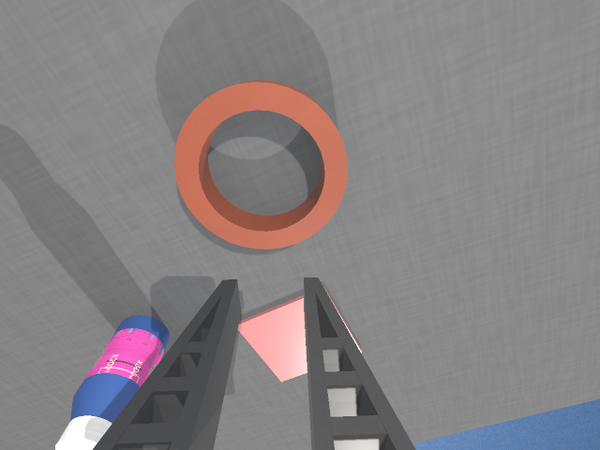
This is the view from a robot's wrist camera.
between the bottle at pixel <113, 380> and the tile at pixel <281, 337> which is further from camera

Out of the bottle at pixel <113, 380> and the tile at pixel <281, 337>, the one further from the camera is the tile.

What distance separates pixel <52, 385> from the camera?

From the lens, pixel <52, 385> is about 301 mm away.

Let me check the distance from pixel <586, 406> to pixel <561, 263>.

Straight-line distance, pixel <586, 406> to pixel <561, 263>: 2041 mm.

Who's farther from the camera here, pixel <561, 263> or pixel <586, 406>?

Of pixel <561, 263> and pixel <586, 406>, the more remote from the camera is pixel <586, 406>.

Which would the camera see as farther away: pixel <55, 211> or pixel <14, 77>?

Comparing pixel <55, 211> with pixel <14, 77>, the object at greater depth is pixel <55, 211>.

From where this photo was taken, how far away is pixel <470, 7>?

Pixel <470, 7> lies at roughly 168 mm from the camera.

Depth estimate for pixel <352, 151>, please.

The estimated depth of pixel <352, 151> from the camera is 203 mm.

Roughly how far is the bottle at pixel <113, 380> from the tile at pixel <281, 337> in the actual scene?

distance from the bottle at pixel <113, 380> to the tile at pixel <281, 337> is roughly 130 mm

